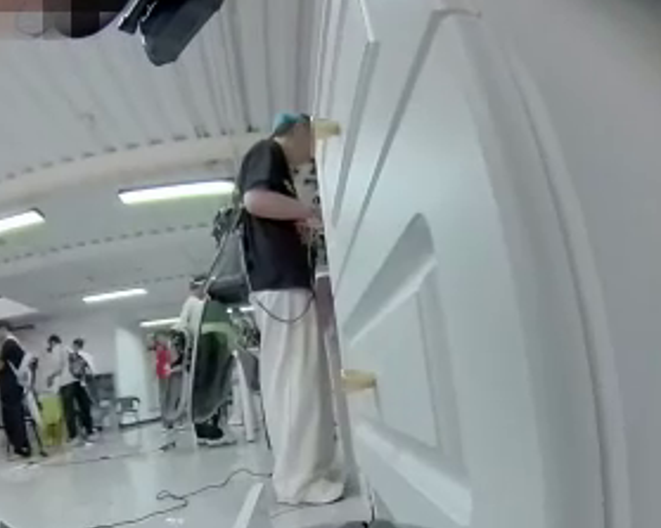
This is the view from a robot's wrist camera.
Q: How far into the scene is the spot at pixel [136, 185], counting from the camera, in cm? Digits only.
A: 371.9
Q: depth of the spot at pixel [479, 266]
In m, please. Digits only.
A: 0.098
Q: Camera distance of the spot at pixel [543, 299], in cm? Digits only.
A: 7.7
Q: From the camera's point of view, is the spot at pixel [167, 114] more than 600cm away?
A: Nope.
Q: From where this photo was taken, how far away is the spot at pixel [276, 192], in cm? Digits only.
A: 125.5
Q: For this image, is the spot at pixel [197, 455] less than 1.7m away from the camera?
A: Nope.
